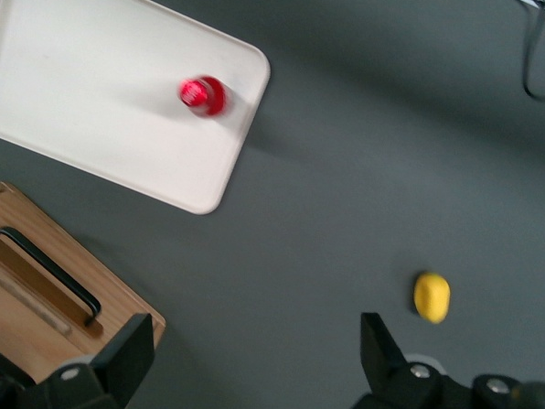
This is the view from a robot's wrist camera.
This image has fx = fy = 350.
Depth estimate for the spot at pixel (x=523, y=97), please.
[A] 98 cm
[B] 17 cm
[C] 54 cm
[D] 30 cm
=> [C] 54 cm
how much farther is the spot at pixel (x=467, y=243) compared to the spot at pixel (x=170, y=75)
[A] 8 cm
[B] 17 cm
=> [A] 8 cm
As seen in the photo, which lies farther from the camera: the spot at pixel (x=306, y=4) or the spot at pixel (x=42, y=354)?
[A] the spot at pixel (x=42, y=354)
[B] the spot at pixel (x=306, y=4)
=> [B] the spot at pixel (x=306, y=4)
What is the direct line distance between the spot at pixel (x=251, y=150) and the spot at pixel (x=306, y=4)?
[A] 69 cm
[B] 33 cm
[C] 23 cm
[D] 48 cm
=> [C] 23 cm
